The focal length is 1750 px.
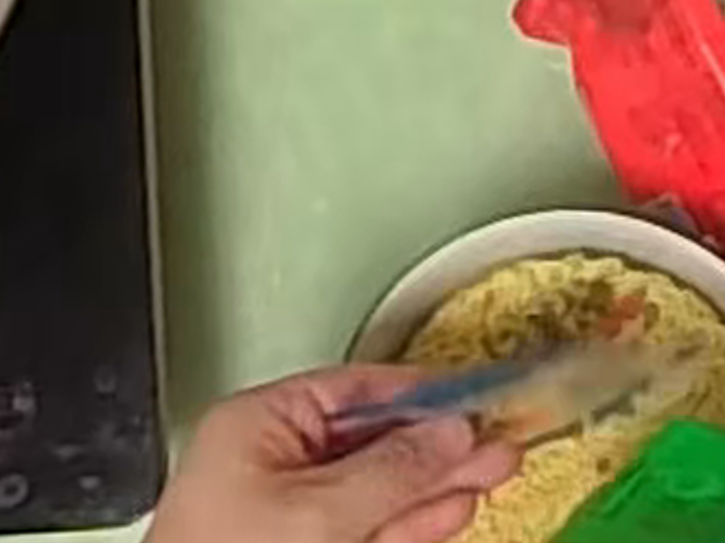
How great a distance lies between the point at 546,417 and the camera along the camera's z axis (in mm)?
503

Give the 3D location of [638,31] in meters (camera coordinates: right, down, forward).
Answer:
(0.090, -0.078, 0.563)

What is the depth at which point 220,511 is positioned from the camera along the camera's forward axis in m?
0.473

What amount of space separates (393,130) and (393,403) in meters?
0.167

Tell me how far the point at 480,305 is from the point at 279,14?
5.74 inches

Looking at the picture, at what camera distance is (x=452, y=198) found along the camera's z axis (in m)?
0.637

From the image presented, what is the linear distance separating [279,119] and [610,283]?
0.488ft

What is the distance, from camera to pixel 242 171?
0.640 meters

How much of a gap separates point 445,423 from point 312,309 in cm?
15.0

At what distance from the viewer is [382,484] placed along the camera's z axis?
0.483m

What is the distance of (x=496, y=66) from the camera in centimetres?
63.2

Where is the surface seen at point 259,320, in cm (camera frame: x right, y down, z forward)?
(-3.6, 1.7, 63.6)

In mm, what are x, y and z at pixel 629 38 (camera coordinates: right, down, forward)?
(87, -76, 563)

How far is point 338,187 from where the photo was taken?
63.8cm

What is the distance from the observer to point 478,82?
63.3 cm

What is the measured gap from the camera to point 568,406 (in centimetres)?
50.4
